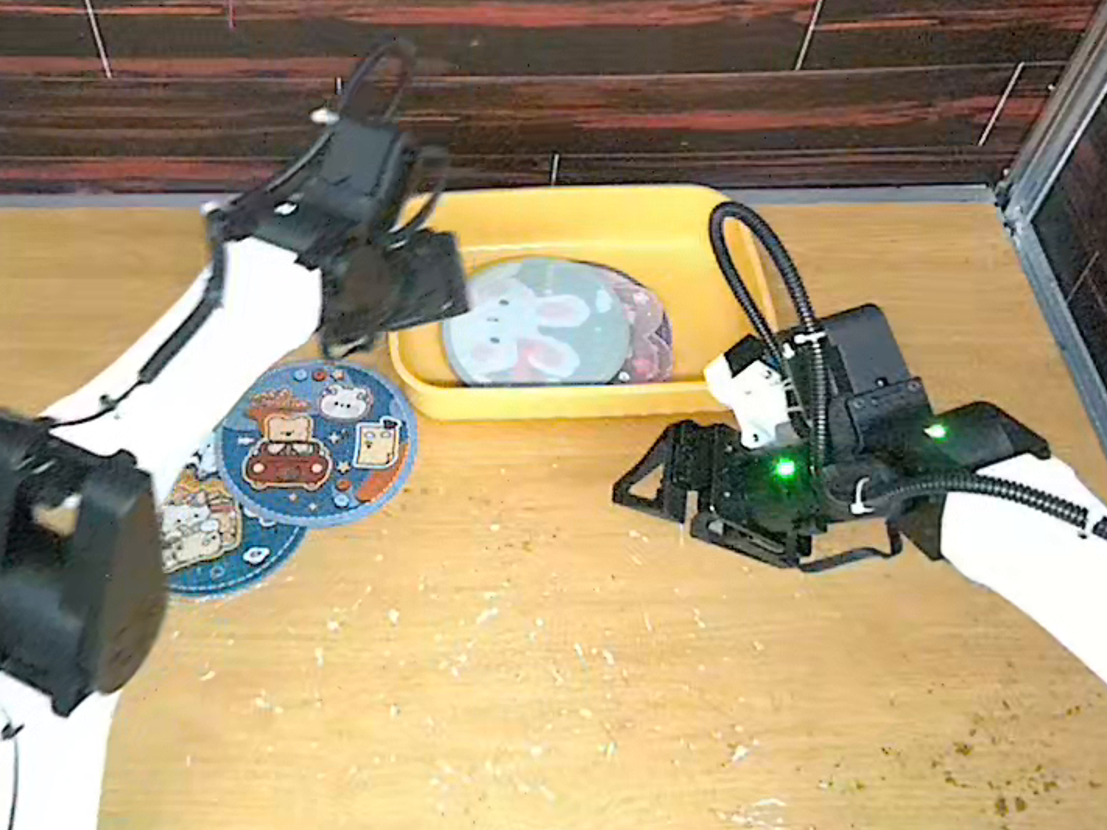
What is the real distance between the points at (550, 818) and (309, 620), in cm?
23.9
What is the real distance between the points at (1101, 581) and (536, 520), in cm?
51.3
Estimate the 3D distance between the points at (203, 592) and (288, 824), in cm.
19.6
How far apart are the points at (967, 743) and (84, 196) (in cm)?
98.4
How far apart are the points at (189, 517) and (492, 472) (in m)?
0.267
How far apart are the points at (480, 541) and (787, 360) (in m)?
0.369
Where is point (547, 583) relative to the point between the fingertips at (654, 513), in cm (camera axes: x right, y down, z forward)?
-6.7, 7.7, 10.8
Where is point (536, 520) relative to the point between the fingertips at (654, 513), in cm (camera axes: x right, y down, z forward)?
-7.3, 3.1, 13.8
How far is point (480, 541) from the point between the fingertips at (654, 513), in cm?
19.0
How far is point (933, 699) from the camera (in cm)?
88.9
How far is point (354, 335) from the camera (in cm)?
85.2
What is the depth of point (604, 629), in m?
0.927
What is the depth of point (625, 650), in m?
0.906
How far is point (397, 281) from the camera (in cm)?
81.7
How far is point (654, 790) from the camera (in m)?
0.847
